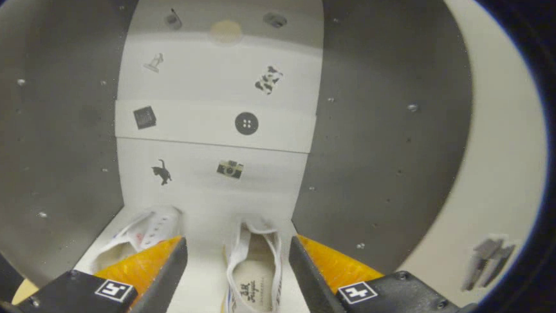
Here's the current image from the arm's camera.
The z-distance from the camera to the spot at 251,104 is 0.34 m.
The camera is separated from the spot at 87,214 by 0.20 m.
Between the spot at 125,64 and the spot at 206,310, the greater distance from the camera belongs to the spot at 125,64.
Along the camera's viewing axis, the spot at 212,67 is 0.30 m out.
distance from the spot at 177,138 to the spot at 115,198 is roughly 0.18 m
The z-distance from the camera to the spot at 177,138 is 0.32 m.
